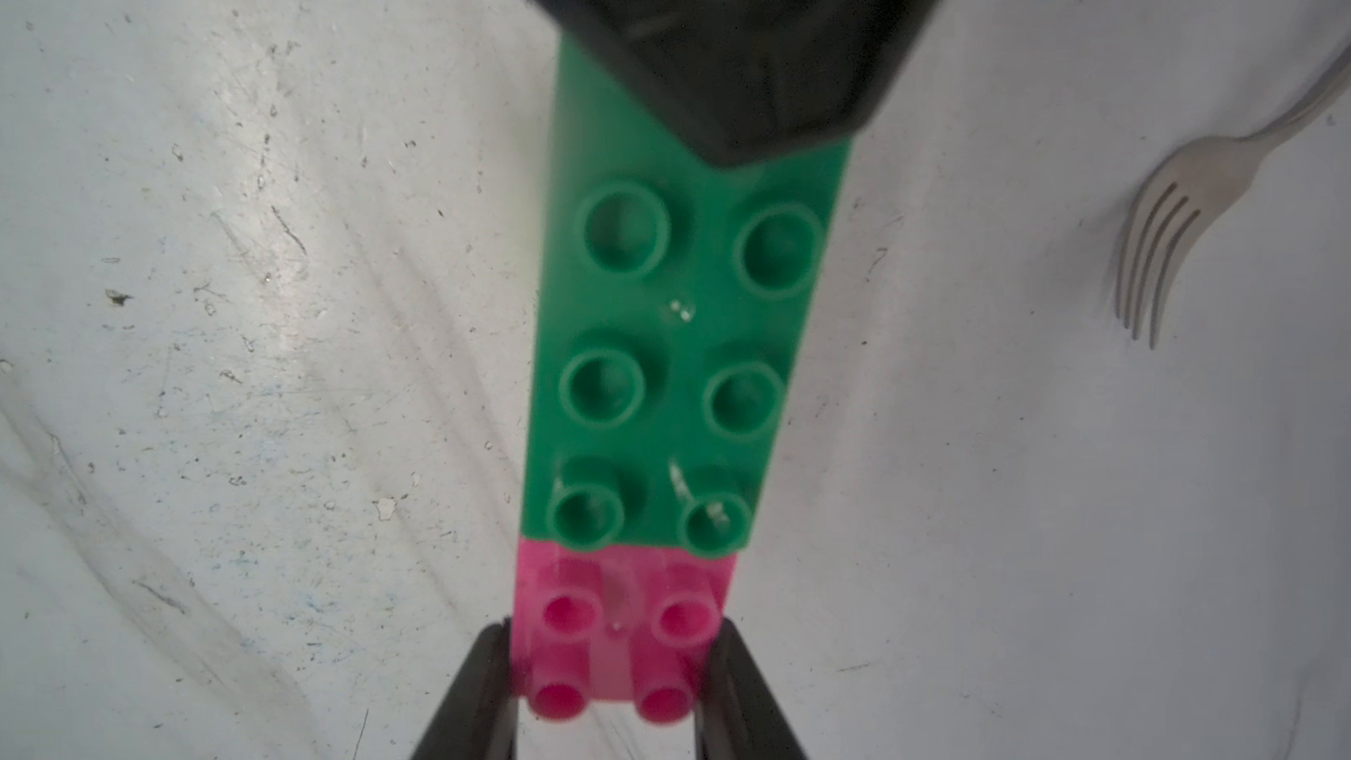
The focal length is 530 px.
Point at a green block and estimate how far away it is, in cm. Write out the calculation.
Position in the image: (685, 246)
Edge pixels: (540, 287), (796, 351)
Span in the image = √((796 − 540)² + (351 − 287)²) = 264 px
Physical span ≈ 3.1 cm
Depth = focal length × physical span / span in the image = 530 × 3.1 / 264 = 6.2 cm
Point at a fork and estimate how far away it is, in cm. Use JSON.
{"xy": [1207, 171], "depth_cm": 15.5}
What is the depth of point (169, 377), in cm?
16.2
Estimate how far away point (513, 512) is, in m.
0.19
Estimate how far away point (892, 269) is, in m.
0.16
